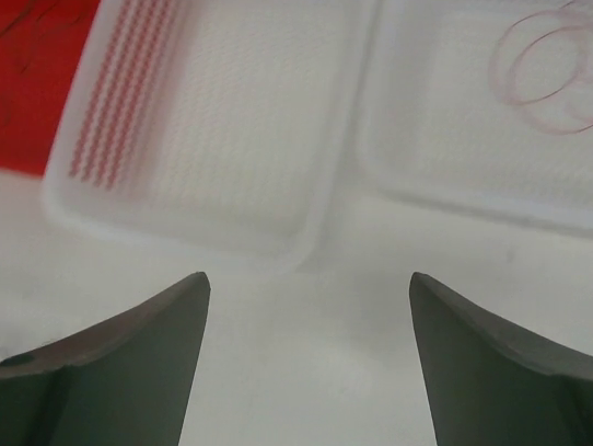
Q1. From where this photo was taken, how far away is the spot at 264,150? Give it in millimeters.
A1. 476

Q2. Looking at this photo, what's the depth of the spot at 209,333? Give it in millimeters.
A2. 450

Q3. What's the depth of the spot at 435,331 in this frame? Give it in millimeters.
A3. 118

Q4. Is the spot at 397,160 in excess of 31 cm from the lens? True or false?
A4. true

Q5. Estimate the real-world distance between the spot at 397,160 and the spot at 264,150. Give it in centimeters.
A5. 14.7

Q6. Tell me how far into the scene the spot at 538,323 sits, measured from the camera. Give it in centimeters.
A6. 38.1

